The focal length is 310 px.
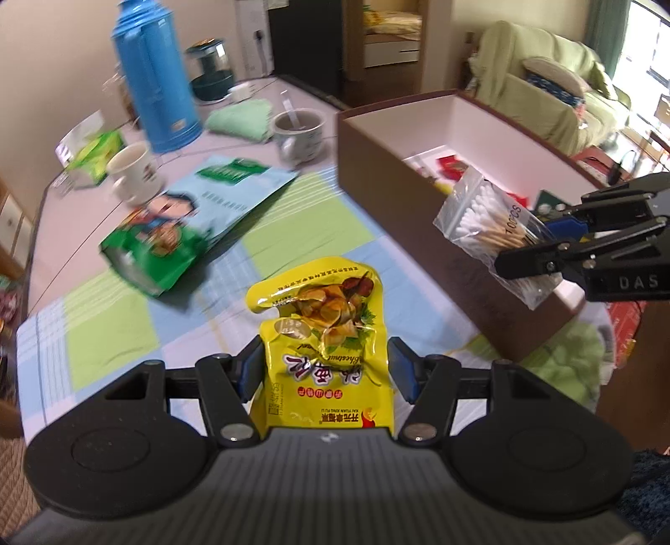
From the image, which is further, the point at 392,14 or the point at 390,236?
the point at 392,14

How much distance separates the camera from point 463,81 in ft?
5.68

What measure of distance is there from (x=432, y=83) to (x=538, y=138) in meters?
1.89

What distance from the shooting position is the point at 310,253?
0.37 m

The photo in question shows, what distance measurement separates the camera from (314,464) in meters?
0.05

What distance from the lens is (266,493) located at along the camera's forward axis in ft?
0.14

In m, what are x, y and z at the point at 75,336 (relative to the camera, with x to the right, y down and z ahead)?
(-0.340, 0.093, 0.308)

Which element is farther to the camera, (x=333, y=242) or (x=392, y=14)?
(x=392, y=14)

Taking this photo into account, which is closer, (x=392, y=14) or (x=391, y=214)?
(x=391, y=214)

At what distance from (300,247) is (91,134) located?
22.76 inches

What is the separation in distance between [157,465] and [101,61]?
52.10 inches

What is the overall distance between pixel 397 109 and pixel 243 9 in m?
0.95

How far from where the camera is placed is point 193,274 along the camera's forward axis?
35.9 cm

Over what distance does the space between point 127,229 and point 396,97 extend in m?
2.56

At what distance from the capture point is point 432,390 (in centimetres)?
8.2

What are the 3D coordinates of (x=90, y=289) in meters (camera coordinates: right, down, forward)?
(-0.341, 0.032, 0.351)

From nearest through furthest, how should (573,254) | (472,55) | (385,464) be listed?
(385,464) → (573,254) → (472,55)

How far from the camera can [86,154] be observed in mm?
485

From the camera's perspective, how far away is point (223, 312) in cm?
32.7

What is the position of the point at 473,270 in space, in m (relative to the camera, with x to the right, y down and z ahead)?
(0.136, 0.003, 0.272)

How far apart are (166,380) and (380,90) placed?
284.6cm

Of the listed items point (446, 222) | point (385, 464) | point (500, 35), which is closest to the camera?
point (385, 464)

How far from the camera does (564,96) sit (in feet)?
4.18
